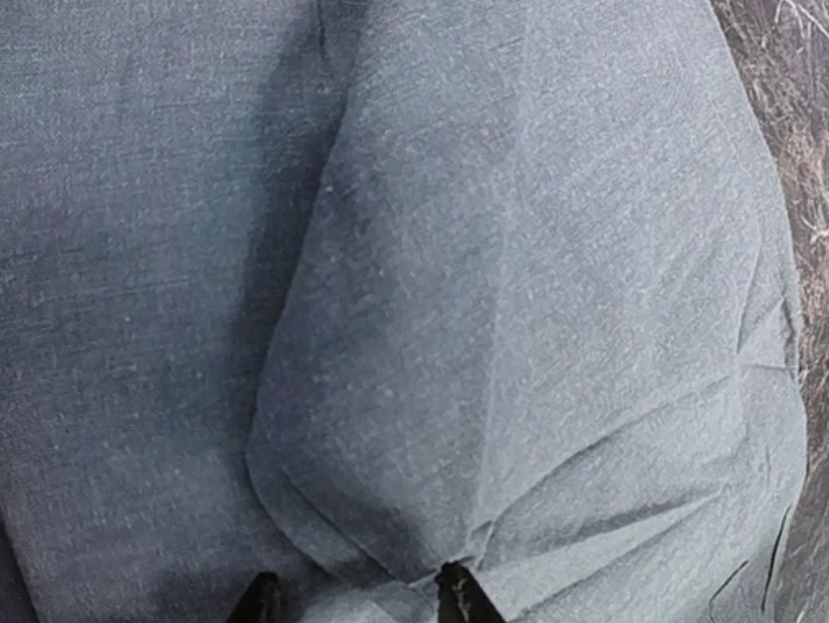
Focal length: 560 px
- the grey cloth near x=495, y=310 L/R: right
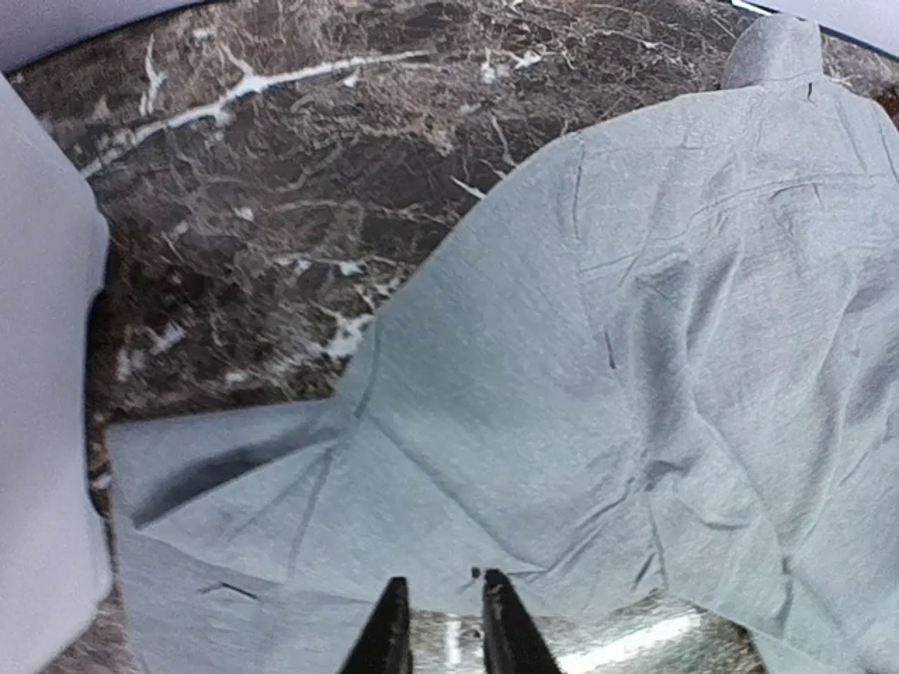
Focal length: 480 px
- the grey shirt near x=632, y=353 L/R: right
